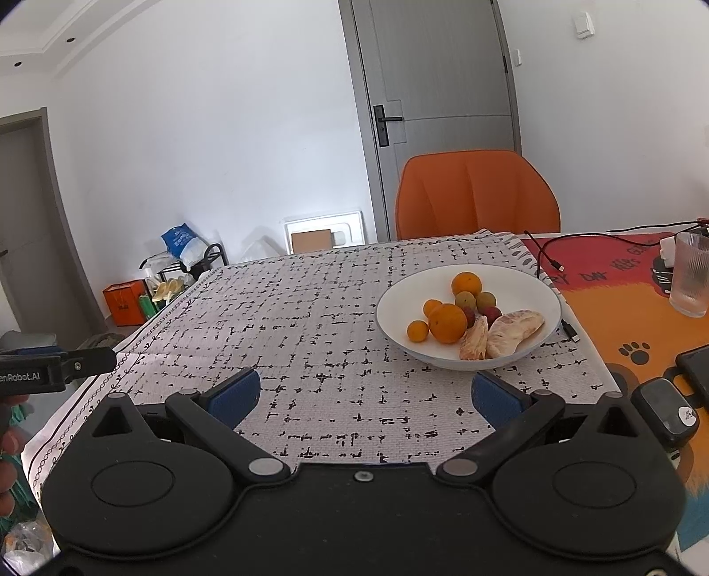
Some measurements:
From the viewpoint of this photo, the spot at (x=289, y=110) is 163 cm away.
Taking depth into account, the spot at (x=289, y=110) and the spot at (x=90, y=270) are 214 cm apart.
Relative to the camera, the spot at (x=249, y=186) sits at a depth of 185 cm.
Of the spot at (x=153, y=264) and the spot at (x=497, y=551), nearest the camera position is the spot at (x=497, y=551).
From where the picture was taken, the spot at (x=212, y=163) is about 179 cm away.
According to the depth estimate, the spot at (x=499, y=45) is 134 cm from the camera.
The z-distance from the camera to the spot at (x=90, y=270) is 210 cm.
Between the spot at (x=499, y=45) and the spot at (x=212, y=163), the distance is 184 cm.
